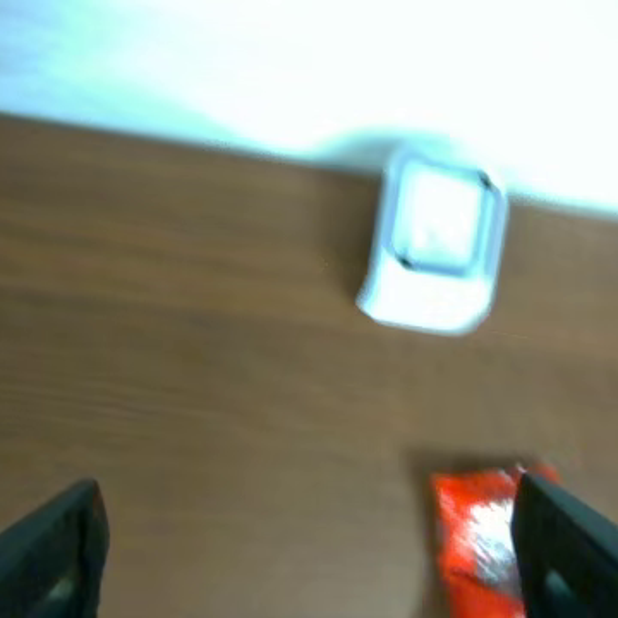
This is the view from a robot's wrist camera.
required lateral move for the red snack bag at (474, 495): right
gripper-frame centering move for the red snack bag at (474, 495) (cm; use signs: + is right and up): [12.3, -24.4]
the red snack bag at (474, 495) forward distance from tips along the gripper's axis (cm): 25.2
